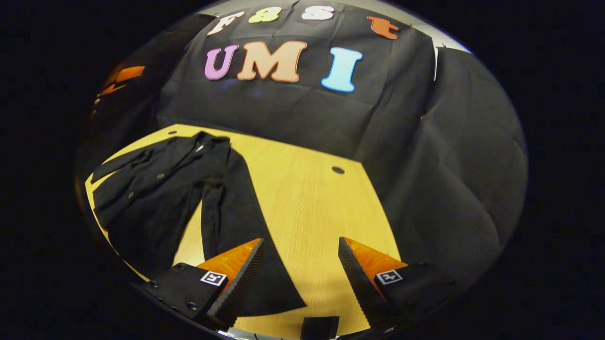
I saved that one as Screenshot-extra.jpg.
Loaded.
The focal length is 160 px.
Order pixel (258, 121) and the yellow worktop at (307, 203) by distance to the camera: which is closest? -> The yellow worktop at (307, 203) is closer to the camera.
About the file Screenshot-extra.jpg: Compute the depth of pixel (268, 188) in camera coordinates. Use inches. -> Close to 15.8 inches.
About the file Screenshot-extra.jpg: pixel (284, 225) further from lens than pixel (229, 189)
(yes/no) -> no
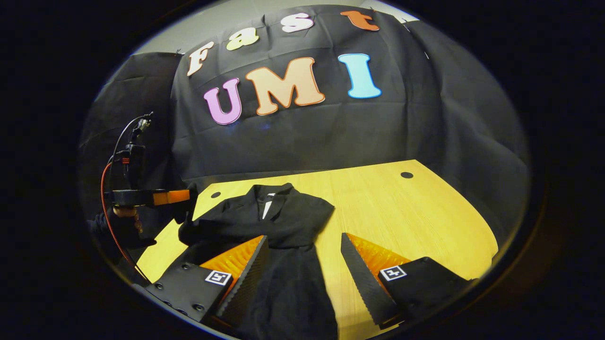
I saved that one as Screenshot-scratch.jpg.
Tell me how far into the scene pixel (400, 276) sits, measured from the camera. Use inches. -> I'd estimate 2.4 inches.
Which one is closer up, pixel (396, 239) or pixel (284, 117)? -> Going with pixel (396, 239).
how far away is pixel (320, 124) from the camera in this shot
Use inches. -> Close to 27.6 inches.
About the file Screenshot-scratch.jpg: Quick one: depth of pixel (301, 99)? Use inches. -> Roughly 25.8 inches from the viewpoint.
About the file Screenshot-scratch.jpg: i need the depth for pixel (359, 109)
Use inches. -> Its depth is about 24.2 inches.
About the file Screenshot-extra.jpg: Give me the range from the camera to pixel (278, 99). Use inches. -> Close to 26.8 inches.
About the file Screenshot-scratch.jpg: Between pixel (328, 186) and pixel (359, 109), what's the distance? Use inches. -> That's roughly 17.9 inches.
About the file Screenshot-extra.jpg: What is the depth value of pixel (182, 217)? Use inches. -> About 10.3 inches.
